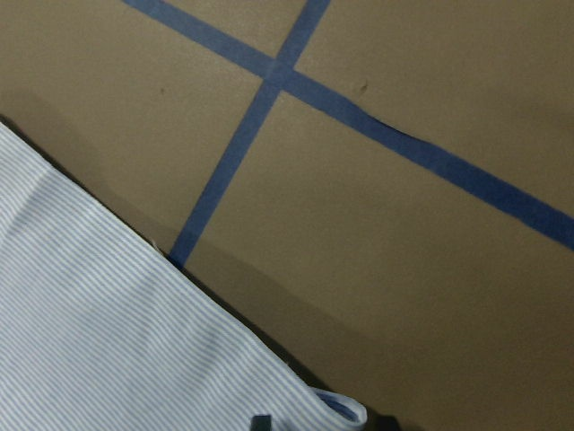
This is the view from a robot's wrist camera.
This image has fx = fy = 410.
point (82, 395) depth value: 8 in
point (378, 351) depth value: 7 in
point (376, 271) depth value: 7 in
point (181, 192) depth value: 8 in
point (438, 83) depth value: 6 in
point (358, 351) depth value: 7 in
